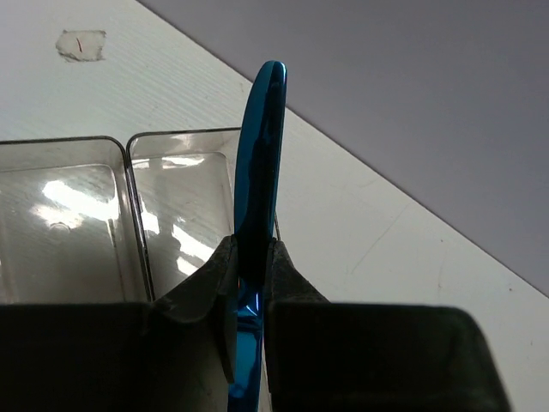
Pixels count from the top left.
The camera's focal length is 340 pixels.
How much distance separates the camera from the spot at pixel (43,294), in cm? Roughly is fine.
20 centimetres
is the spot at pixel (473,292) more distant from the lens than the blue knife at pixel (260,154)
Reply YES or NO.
YES
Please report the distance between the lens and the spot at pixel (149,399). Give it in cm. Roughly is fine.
5 centimetres
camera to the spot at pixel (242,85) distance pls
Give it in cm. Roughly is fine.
26 centimetres
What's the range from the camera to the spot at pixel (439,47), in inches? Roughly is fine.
9 inches
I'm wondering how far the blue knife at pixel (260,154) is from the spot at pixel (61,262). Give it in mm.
153 millimetres
